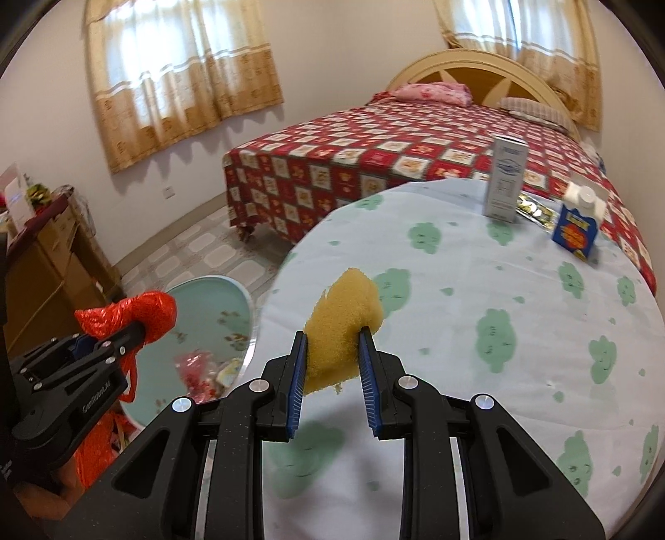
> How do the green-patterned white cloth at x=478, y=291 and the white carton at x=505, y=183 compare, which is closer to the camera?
green-patterned white cloth
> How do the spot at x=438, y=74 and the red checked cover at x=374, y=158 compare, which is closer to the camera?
red checked cover at x=374, y=158
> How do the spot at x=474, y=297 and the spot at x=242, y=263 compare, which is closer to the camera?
spot at x=474, y=297
